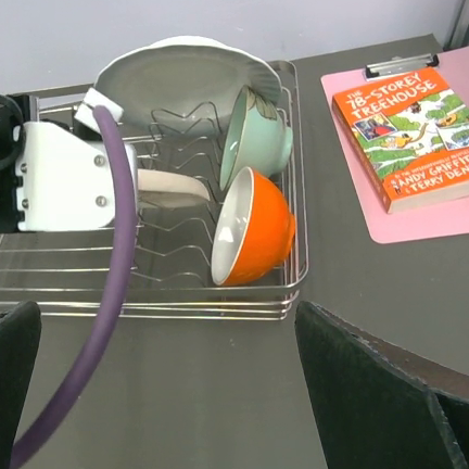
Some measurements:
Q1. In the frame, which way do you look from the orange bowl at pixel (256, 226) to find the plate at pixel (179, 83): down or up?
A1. up

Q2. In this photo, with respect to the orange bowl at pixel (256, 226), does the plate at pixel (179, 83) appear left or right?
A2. left

